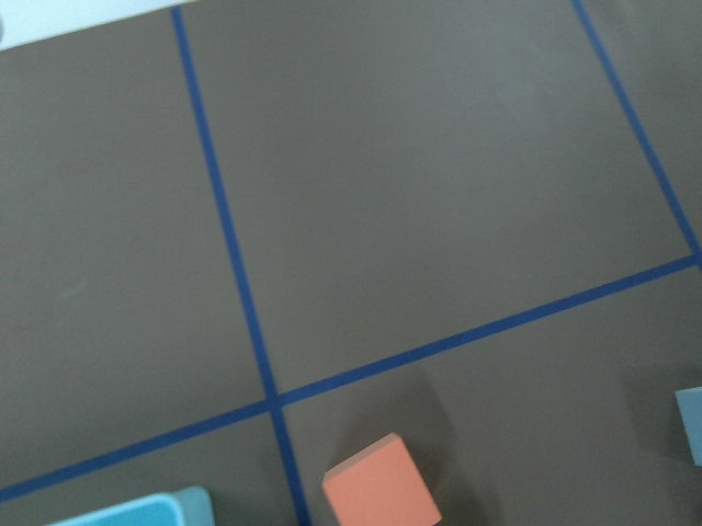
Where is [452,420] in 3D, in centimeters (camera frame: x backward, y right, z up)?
(-43.1, 8.6, -13.1)

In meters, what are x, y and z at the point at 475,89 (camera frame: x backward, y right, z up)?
(-0.501, 0.122, 0.173)

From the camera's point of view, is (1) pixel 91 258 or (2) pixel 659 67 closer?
(1) pixel 91 258

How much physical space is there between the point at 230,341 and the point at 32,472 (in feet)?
0.62

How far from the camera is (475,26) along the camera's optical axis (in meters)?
0.52

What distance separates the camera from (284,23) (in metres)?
0.51

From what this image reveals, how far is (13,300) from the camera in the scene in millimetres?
439

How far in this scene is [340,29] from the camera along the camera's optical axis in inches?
20.04

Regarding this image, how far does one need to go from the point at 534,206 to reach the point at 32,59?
501mm

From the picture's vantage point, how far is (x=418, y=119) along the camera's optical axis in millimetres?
491

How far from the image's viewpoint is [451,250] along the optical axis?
464 millimetres

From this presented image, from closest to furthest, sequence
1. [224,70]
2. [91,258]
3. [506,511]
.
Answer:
1. [506,511]
2. [91,258]
3. [224,70]

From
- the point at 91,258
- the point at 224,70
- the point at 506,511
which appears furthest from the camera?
the point at 224,70

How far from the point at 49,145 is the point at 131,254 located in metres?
0.13

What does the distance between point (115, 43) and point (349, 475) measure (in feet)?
1.49

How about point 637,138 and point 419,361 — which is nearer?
point 419,361

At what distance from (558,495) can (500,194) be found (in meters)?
0.27

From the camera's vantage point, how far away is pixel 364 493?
0.36 metres

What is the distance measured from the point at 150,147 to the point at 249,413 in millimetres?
260

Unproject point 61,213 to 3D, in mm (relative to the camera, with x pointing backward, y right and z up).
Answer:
(-458, -260, 47)

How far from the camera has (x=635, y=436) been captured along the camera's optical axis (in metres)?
0.43

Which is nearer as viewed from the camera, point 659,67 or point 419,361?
point 419,361

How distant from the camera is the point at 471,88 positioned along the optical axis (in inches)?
19.71
